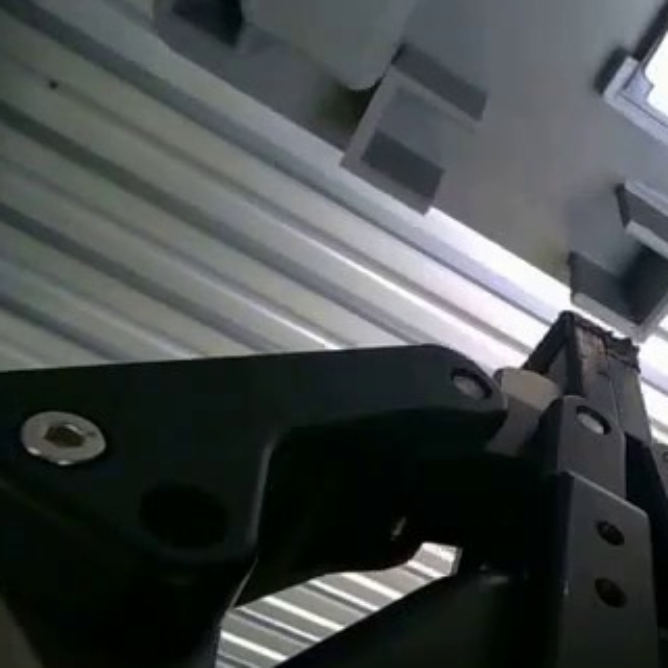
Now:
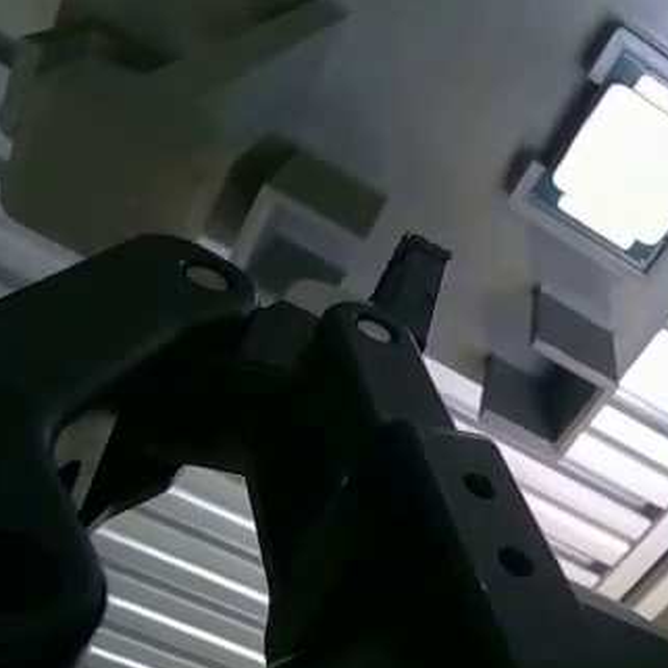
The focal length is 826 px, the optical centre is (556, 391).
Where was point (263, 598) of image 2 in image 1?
hidden
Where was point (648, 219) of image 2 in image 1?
out of view
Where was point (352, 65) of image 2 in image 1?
out of view
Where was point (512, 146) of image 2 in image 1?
[609, 43]
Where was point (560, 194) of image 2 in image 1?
[651, 88]
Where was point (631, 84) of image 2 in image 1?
out of view
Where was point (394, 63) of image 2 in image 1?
out of view
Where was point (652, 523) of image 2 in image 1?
out of view
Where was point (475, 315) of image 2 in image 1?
[562, 212]
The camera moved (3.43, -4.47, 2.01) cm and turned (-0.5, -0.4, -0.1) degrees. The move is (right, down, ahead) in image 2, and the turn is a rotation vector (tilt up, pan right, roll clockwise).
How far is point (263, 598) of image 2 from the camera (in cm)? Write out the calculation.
Match in image 1: hidden, so can't triangulate
Estimated depth ≈ 38.7 cm
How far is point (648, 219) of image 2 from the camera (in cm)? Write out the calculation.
Match in image 1: out of view, so can't triangulate
Estimated depth ≈ 26.7 cm
